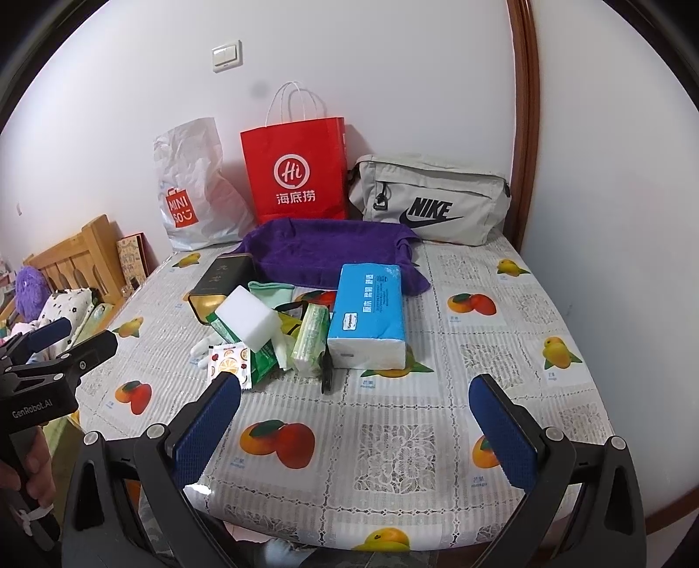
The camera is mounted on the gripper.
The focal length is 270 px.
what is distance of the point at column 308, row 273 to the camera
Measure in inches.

roughly 17.8 in

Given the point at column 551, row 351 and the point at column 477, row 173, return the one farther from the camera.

the point at column 477, row 173

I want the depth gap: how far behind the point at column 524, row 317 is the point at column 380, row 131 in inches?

roughly 9.0 in

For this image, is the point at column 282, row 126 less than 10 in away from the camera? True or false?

false

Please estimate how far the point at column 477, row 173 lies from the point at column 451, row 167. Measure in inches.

roughly 2.4 in

